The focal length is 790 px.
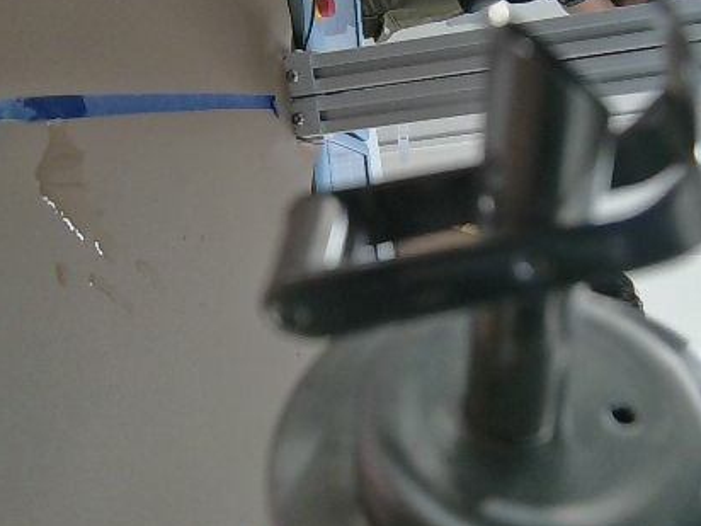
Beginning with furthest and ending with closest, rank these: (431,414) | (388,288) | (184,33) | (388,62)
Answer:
(388,62)
(184,33)
(431,414)
(388,288)

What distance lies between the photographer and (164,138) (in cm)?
42.9

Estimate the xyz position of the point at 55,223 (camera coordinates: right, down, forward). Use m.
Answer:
(-0.123, -0.017, 0.338)

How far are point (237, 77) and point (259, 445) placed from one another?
0.242m

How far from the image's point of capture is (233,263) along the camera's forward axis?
501 millimetres

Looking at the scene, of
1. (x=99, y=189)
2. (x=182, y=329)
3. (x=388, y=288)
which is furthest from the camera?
(x=182, y=329)

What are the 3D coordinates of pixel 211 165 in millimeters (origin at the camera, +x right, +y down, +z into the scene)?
(-84, -59, 483)

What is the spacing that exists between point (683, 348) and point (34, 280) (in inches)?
9.95

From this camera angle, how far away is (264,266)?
0.549 metres

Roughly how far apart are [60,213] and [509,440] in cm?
25.6

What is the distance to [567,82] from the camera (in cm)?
11.4

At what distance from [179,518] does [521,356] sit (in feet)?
1.065

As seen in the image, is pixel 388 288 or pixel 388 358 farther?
pixel 388 358

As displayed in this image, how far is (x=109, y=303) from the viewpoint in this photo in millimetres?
370

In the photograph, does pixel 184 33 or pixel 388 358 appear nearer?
pixel 388 358

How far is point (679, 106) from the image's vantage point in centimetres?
13.7

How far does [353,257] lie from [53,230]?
0.224 meters

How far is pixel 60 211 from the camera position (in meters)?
0.341

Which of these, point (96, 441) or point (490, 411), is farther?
point (96, 441)

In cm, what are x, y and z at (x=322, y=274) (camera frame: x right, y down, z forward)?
(-0.5, 0.2, 13.1)

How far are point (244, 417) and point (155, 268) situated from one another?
131 millimetres

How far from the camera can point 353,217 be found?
0.525ft

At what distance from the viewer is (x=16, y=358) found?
12.19 inches
